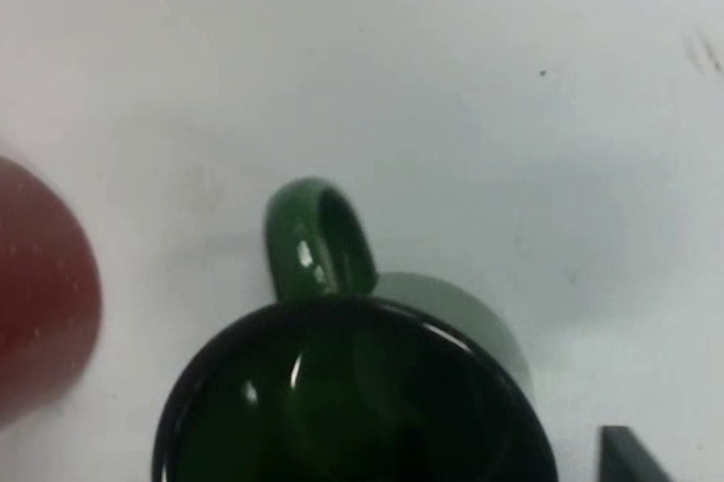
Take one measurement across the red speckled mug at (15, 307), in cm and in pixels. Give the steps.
Actual size ≈ 8.2 cm
Edge pixels: (15, 165), (15, 420)
Size in pixels = 420 - 165 = 255 px
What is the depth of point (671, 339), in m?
0.251
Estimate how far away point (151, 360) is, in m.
0.285
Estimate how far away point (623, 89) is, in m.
0.240
